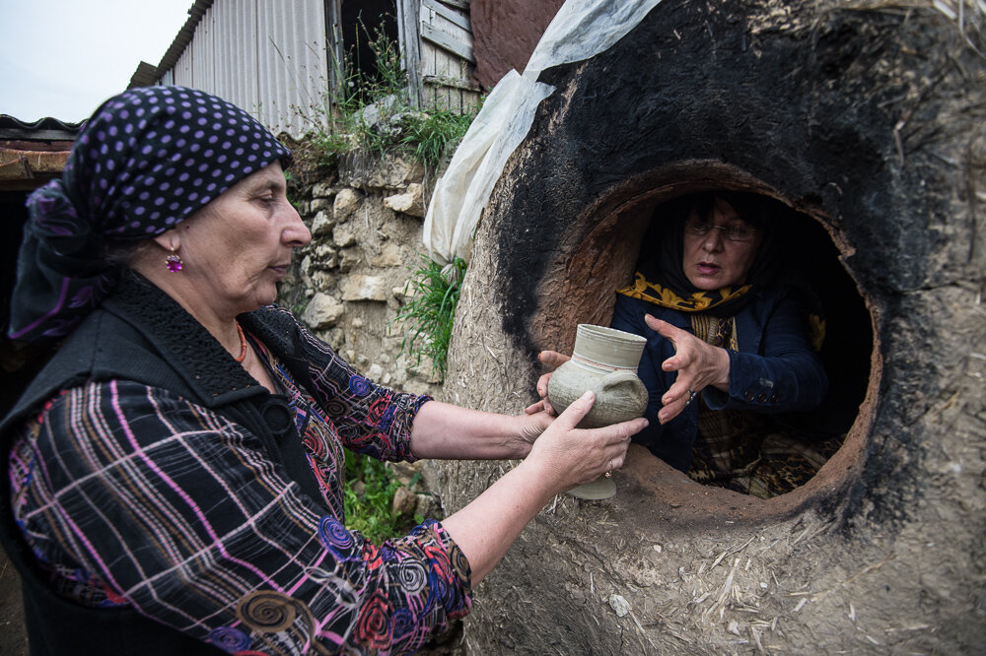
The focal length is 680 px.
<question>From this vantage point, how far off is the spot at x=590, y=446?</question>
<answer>99.6 centimeters</answer>
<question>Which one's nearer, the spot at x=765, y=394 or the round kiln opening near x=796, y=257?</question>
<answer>the spot at x=765, y=394</answer>
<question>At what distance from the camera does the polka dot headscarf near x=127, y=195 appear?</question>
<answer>83.1 centimeters</answer>
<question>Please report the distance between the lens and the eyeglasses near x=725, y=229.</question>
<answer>128.2 centimeters</answer>
